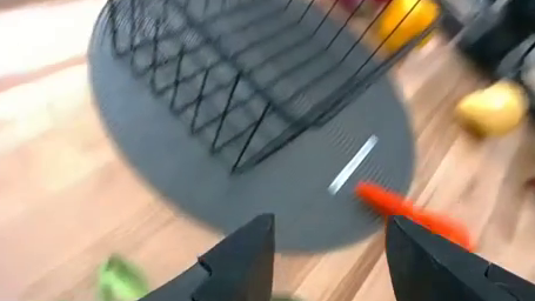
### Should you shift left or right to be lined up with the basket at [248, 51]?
left

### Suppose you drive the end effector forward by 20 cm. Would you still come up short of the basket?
Yes

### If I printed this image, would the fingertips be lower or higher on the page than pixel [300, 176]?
Lower

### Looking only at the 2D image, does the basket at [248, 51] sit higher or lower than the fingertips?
Higher

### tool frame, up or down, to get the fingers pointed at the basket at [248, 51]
Up

